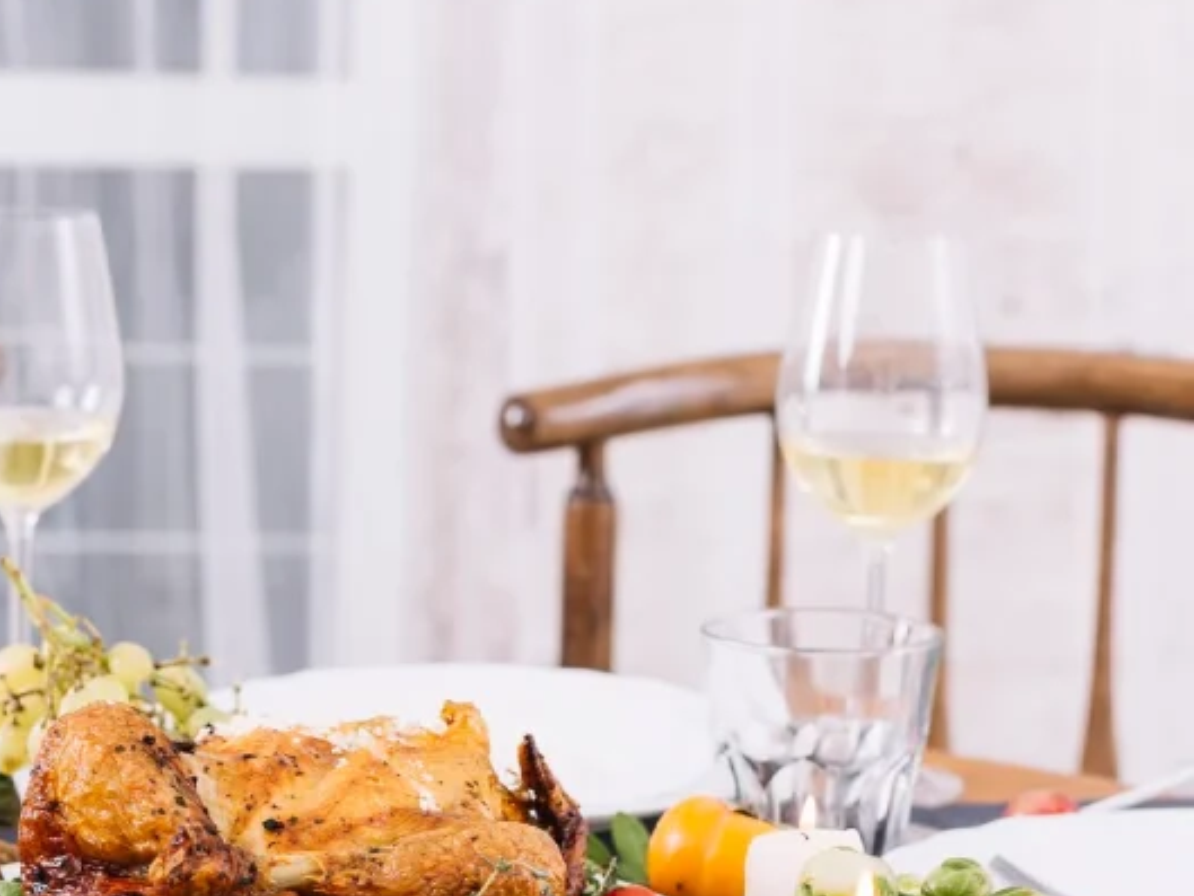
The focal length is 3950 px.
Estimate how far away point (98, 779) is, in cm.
143.1
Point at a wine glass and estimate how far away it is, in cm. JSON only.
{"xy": [21, 362], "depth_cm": 183.6}
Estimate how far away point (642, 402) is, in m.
2.374
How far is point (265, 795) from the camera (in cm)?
143.8
